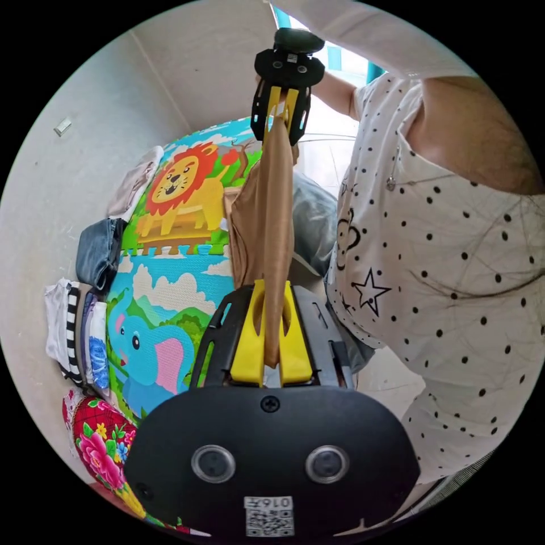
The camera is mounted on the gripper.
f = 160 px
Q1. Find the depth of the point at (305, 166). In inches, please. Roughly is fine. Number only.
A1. 54

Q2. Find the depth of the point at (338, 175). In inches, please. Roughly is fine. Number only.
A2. 50

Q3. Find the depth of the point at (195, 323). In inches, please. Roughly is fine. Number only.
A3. 16

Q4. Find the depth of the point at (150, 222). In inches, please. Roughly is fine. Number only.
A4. 22

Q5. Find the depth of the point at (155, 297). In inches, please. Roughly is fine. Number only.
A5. 18

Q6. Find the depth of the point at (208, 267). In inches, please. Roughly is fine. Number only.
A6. 17

